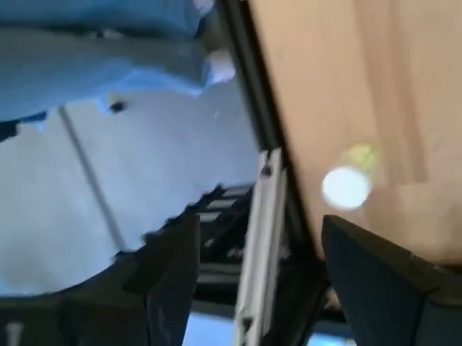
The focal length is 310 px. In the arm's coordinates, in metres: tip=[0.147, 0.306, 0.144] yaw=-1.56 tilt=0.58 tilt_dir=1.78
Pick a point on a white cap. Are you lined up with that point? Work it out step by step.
White cap: at (346, 184)
Going straight down, the gripper lands at: (368, 118)
Error right in the image: about 0.006 m, ignoring height (the point only appears left of the landing spot because of the viewpoint)
Error up in the image: about -0.022 m
Image right, in the arm's axes = (cos(yaw), sin(yaw)) = (cos(-1.56), sin(-1.56)) = (0.011, -1.000)
Image up, in the arm's axes = (-sin(yaw), cos(yaw)) = (1.000, 0.011)
Move = error right * image right + error up * image up = 0.006 * (0.011, -1.000) + (-0.022) * (1.000, 0.011) = (-0.022, -0.006) m
Goal = tip + move = (0.147, 0.306) + (-0.022, -0.006) = (0.125, 0.300) m
Length of the move = sqrt((-0.022)^2 + (-0.006)^2) = 0.023 m
Lined up (within 0.02 m)? 0.023 >= 0.02, so no
